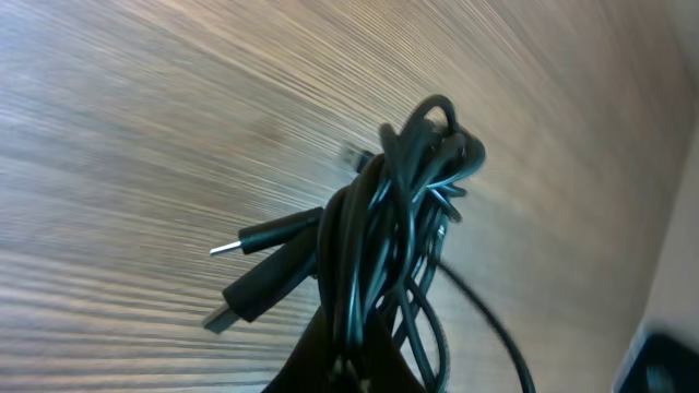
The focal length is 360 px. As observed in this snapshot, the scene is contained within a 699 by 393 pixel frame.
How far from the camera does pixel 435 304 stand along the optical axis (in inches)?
12.66

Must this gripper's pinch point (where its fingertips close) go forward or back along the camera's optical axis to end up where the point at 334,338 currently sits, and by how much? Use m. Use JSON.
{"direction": "back", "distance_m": 0.021}

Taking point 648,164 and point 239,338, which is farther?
point 648,164

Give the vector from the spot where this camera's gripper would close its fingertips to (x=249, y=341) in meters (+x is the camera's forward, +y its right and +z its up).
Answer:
(0.127, -0.063, -0.057)

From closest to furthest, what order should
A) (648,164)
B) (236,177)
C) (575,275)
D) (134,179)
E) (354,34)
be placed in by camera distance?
(134,179) → (236,177) → (354,34) → (575,275) → (648,164)

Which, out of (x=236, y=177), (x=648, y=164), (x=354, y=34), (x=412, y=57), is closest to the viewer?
(x=236, y=177)

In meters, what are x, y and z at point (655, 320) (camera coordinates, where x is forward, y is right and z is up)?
(0.670, 0.584, -0.235)

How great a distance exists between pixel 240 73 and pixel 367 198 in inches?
5.68

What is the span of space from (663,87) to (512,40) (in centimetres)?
43.2

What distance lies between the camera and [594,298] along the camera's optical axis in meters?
0.537

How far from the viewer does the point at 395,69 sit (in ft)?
0.845

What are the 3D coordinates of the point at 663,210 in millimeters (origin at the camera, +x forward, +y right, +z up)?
(665, 594, -24)

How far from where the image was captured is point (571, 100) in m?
0.408

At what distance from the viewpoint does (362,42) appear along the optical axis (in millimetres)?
238

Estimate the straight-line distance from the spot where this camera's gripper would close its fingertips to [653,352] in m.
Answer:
0.129

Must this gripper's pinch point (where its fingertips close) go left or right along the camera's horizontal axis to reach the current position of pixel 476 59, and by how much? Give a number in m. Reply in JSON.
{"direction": "right", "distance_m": 0.110}

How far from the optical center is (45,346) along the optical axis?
16.4 cm

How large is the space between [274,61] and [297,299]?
0.152 m

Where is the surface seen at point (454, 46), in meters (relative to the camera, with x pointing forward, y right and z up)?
(0.288, 0.085, 0.124)

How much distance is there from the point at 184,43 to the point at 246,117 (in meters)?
0.047

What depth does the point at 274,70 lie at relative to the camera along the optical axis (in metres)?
0.207

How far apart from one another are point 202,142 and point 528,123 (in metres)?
0.319

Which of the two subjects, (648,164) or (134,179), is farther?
(648,164)

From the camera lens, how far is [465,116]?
0.308 metres

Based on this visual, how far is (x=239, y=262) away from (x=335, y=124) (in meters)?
0.107

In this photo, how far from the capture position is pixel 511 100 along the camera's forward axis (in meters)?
0.343

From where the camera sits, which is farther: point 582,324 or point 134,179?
point 582,324
